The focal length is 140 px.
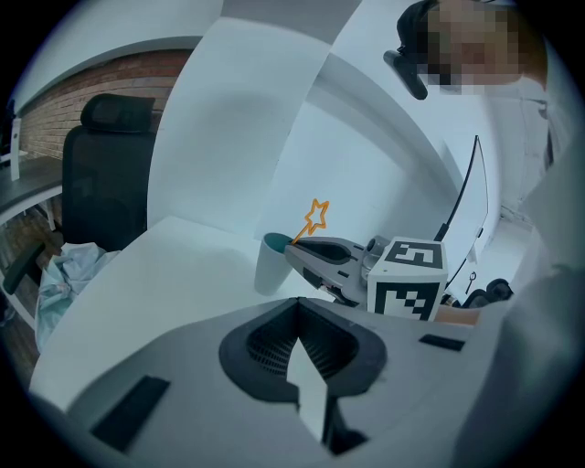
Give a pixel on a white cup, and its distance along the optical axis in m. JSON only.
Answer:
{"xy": [271, 265], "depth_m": 0.240}

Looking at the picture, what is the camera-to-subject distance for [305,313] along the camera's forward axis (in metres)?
0.089

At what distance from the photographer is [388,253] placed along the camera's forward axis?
127mm

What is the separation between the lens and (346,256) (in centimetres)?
17.9

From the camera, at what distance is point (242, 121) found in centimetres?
30.0

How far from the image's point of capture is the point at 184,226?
350mm

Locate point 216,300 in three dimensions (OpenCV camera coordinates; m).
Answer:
(-0.144, 0.125, 0.220)

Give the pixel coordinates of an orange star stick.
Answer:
(316, 216)

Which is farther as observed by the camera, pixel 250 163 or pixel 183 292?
pixel 250 163

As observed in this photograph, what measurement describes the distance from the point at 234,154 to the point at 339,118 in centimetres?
46.2

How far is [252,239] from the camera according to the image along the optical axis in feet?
1.504

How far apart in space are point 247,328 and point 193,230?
0.406 metres

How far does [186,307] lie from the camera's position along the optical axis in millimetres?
179

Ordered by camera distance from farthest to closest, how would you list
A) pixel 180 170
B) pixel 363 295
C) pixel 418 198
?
pixel 418 198, pixel 180 170, pixel 363 295

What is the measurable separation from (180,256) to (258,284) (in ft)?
0.629

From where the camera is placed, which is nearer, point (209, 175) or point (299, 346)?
point (299, 346)

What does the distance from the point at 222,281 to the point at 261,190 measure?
269 mm

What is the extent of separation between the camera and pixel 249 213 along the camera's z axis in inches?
16.49

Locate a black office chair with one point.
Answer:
(105, 174)

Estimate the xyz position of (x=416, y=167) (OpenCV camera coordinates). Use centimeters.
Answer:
(73.1, -38.9, 61.9)
